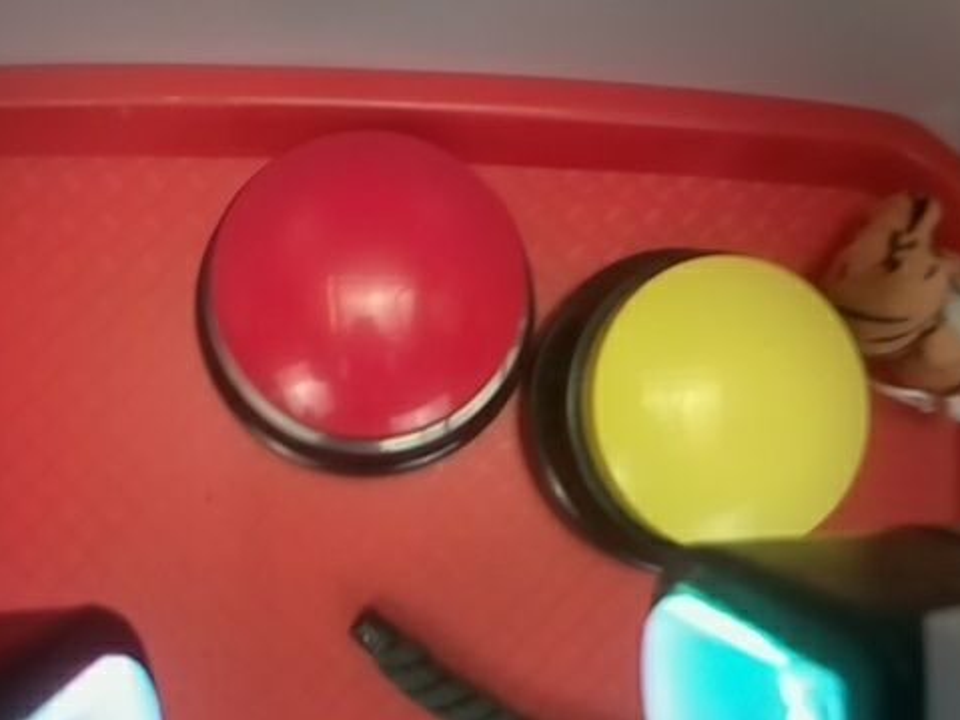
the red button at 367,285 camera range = 14 centimeters
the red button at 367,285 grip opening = 7 centimeters
